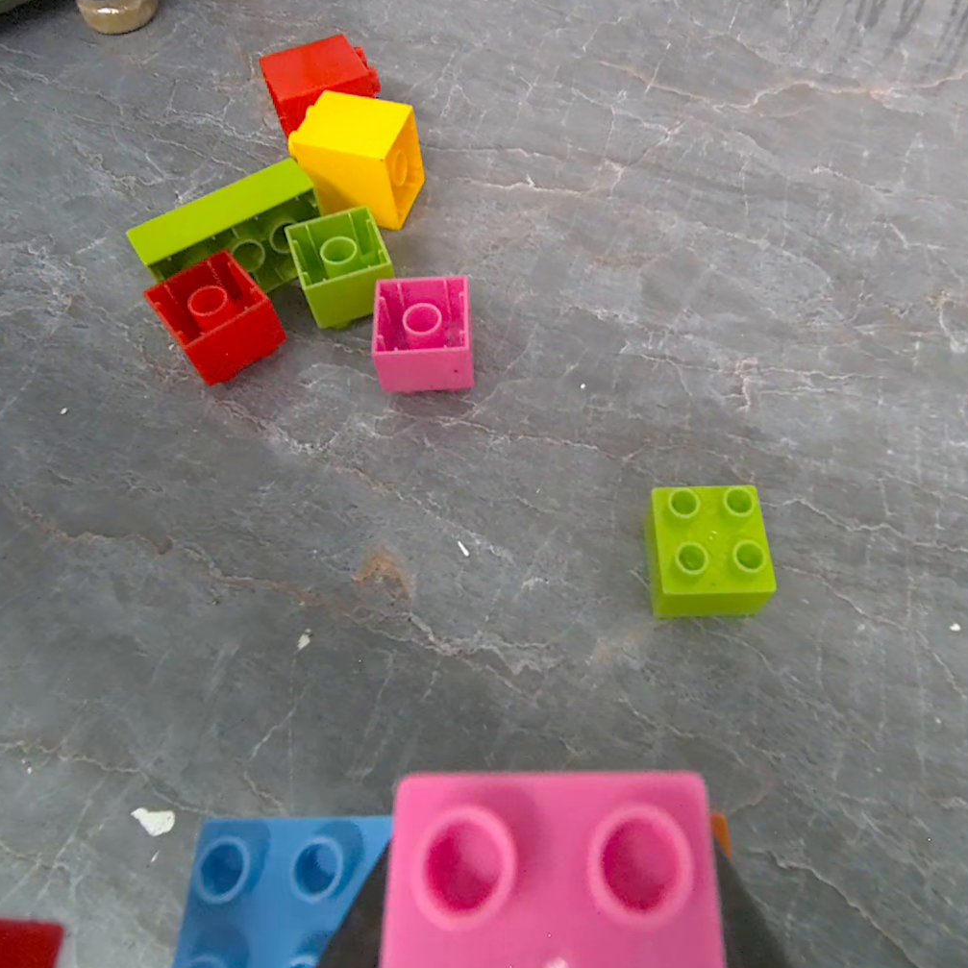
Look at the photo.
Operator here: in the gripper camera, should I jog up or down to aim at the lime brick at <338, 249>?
Looks like up.

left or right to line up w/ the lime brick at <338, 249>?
From what I can see, left.

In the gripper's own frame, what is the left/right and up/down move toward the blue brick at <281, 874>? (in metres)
It needs 0.046 m left and 0.016 m down.

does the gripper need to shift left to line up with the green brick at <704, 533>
no

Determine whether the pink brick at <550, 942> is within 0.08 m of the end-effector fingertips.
yes

